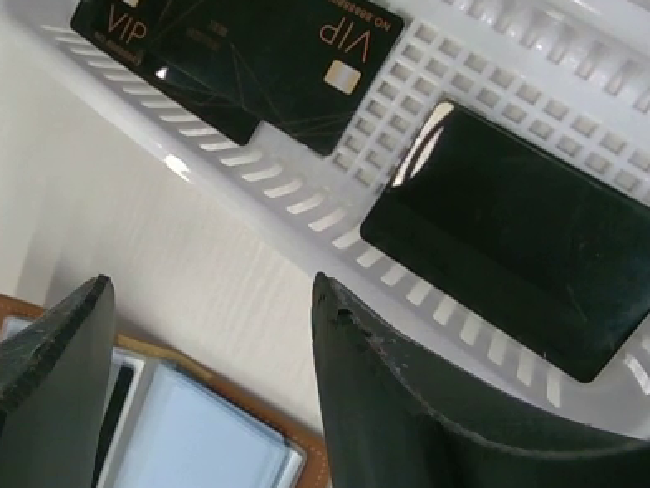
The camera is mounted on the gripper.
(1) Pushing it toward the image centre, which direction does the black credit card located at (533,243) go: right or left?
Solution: left
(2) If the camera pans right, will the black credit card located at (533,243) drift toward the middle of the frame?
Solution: yes
